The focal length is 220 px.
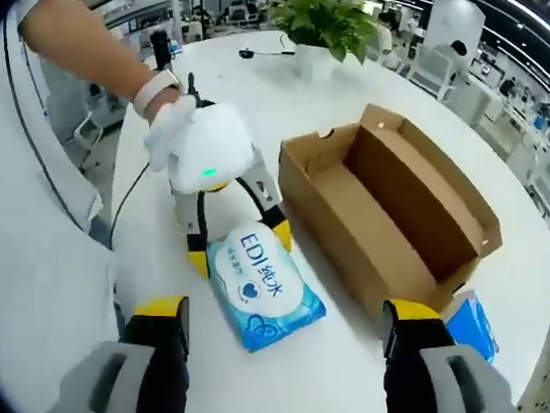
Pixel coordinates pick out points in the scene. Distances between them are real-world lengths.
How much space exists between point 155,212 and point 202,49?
3.854 feet

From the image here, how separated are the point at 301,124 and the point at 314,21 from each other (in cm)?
34.6

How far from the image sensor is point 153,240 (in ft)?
0.976

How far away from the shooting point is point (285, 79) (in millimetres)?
632

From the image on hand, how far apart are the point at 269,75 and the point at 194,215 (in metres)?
0.642

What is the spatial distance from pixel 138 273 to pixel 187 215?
0.154 meters

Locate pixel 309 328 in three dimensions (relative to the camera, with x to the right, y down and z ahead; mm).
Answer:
(42, 150, 233)

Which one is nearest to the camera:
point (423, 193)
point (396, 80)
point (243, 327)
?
point (243, 327)

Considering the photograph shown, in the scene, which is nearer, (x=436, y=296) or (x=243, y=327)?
(x=243, y=327)

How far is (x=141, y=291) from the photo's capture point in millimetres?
250

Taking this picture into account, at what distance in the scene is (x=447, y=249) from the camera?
0.233 meters

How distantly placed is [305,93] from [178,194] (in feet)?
1.693

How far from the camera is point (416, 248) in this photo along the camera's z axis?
0.930 ft

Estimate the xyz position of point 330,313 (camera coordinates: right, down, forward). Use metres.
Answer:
(0.070, 0.136, 0.244)

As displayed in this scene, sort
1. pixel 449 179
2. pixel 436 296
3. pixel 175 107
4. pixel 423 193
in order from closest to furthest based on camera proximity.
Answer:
pixel 175 107
pixel 436 296
pixel 423 193
pixel 449 179

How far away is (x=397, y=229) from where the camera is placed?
1.002ft

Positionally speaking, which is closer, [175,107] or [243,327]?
[175,107]

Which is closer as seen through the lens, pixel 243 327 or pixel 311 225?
pixel 243 327

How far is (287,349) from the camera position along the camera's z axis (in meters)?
0.219

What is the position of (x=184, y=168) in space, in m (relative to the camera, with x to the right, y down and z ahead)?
(-0.066, -0.028, 0.146)

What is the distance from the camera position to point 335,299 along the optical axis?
0.834 feet

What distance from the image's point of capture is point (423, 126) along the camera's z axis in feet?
1.659

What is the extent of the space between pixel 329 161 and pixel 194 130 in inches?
10.34
